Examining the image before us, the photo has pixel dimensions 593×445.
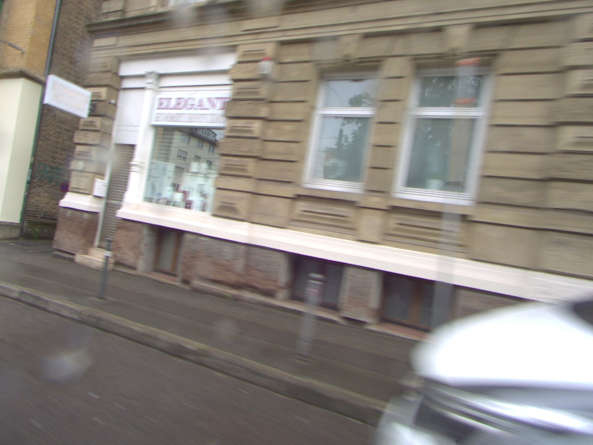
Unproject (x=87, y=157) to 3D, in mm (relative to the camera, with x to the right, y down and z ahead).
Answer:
(-4969, -1494, 8557)

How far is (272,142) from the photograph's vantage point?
22.0 feet

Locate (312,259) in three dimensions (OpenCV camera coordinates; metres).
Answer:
(0.27, 0.63, 6.50)

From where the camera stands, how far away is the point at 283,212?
642 cm

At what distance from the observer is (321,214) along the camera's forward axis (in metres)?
6.19

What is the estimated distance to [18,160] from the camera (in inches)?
411

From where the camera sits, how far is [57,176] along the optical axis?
451 inches

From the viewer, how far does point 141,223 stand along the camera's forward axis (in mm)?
7792

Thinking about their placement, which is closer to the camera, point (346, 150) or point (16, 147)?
point (346, 150)

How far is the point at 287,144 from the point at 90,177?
16.7ft

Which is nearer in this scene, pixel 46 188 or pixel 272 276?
pixel 272 276

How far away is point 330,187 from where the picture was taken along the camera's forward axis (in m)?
6.46

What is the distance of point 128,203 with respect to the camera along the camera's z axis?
8036mm

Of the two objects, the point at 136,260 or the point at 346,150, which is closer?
the point at 346,150

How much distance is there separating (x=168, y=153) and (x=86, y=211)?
2292 millimetres

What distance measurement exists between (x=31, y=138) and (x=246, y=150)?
808 centimetres

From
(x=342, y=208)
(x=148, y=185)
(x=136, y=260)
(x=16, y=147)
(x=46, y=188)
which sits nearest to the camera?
(x=342, y=208)

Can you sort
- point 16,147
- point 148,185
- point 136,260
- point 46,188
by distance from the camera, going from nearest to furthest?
1. point 136,260
2. point 148,185
3. point 16,147
4. point 46,188

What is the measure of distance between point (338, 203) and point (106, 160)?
235 inches

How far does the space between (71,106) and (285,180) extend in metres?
5.44

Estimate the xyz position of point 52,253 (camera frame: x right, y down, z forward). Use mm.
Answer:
(-6515, 804, 9523)

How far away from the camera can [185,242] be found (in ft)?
24.4

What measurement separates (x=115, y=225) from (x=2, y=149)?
15.6 ft
